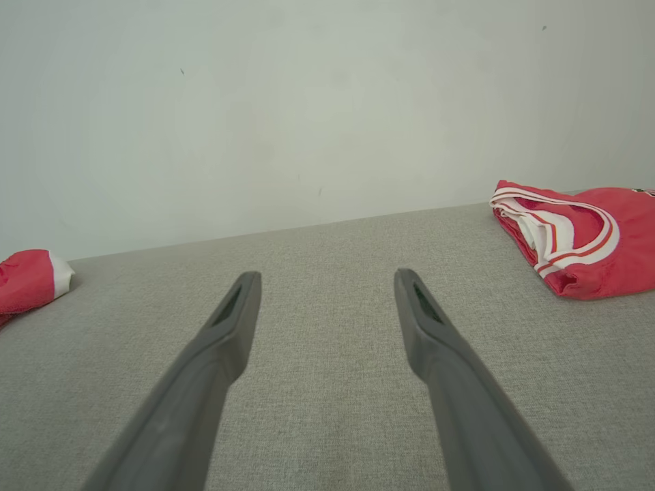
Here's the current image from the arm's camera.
Prompt: I want the one farther from the camera, the surface at <458, 45> or the surface at <456, 400>.
Response: The surface at <458, 45>

Prompt: Is it the surface at <244, 144> or the surface at <513, 201> that's closer to the camera?
Response: The surface at <513, 201>

Prompt: i need the depth for the surface at <394, 72>
(in cm)
Response: 54.7 centimetres

